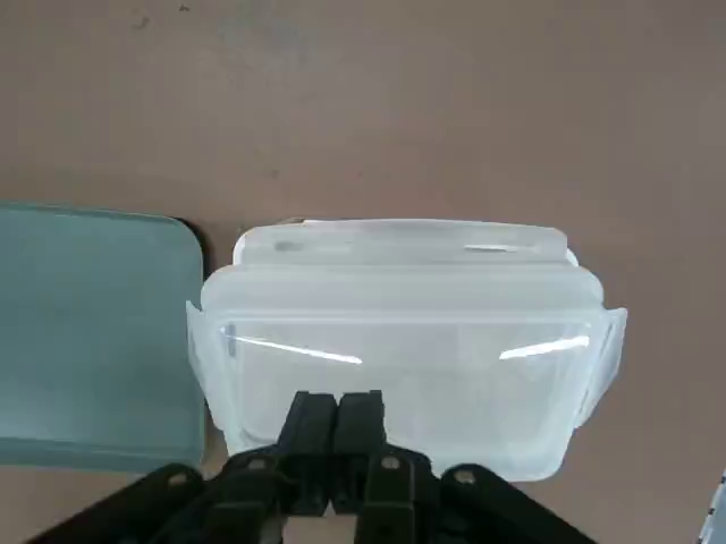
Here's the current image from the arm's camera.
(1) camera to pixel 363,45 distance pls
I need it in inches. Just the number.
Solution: 13.2
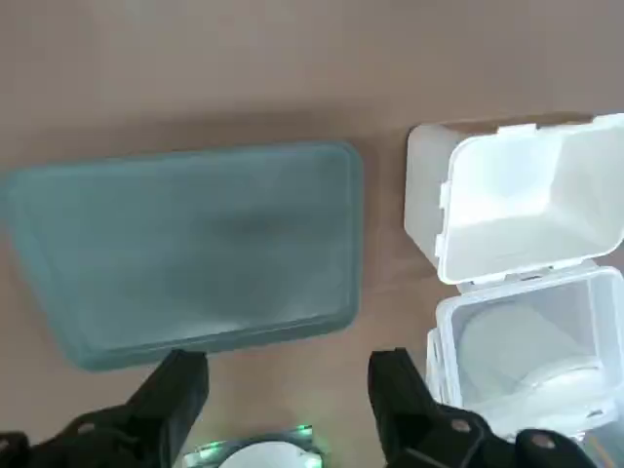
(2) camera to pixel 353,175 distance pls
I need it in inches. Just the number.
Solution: 16.1
